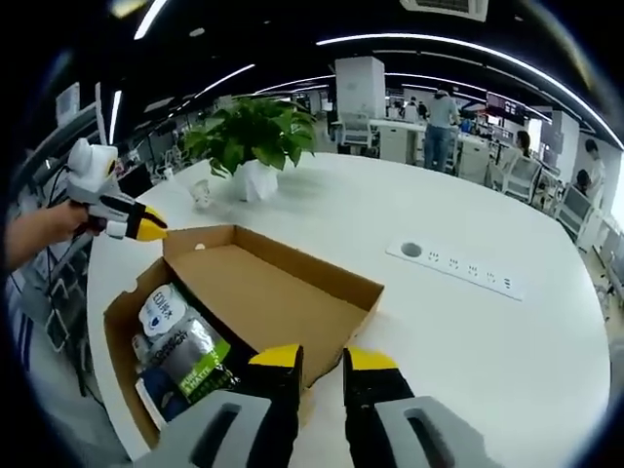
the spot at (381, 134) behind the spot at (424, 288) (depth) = 2.28 meters
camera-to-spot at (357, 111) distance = 4.23 meters
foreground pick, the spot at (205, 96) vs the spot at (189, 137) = the spot at (189, 137)
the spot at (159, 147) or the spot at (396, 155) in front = the spot at (396, 155)
